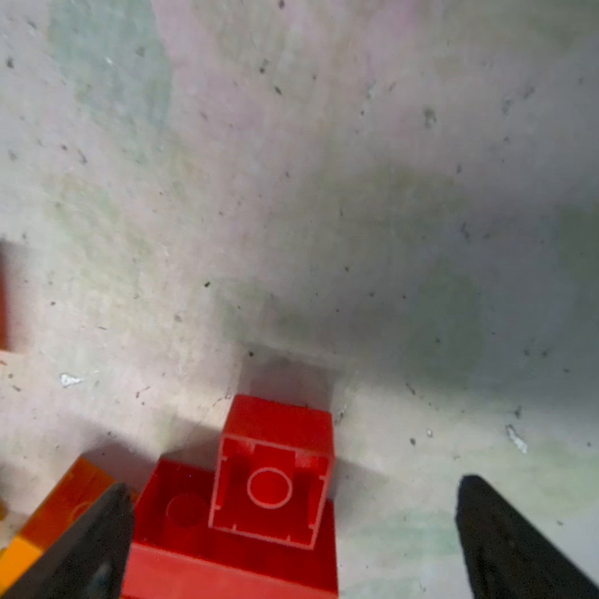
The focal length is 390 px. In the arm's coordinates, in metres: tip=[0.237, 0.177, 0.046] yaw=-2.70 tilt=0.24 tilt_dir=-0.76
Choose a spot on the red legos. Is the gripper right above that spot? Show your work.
Red legos: at (271, 477)
Spot straight below the gripper: (290, 452)
Gap right in the image ≈ -0.005 m
Gap up in the image ≈ -0.009 m
Image right, in the arm's axes = (cos(yaw), sin(yaw)) = (cos(-2.70), sin(-2.70)) = (-0.904, -0.427)
Image up, in the arm's axes = (-sin(yaw), cos(yaw)) = (0.427, -0.904)
Move = gap right · image right + gap up · image up = -0.005 · (-0.904, -0.427) + (-0.009) · (0.427, -0.904) = (0.001, 0.010) m
Target = tip + move = (0.237, 0.177) + (0.001, 0.010) = (0.238, 0.187) m
Length of the move = √(0.001² + 0.010²) = 0.010 m
Lined up (within 0.02 m)? 0.010 < 0.02, so yes
